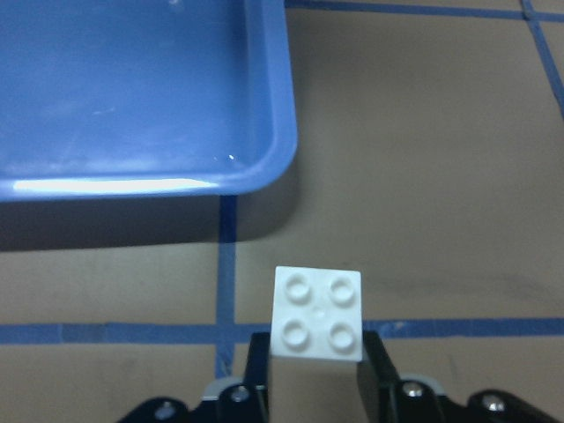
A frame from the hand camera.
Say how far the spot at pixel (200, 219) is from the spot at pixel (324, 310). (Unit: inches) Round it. Best guess: 5 inches.
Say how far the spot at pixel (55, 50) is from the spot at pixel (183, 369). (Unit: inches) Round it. Best guess: 9 inches.
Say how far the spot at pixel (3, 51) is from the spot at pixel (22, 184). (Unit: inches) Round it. Best guess: 5 inches.
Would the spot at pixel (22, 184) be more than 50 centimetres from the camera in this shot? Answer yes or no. No
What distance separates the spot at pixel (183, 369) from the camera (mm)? Looks like 207 millimetres.
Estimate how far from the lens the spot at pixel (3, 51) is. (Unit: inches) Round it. Somewhere near 11 inches.
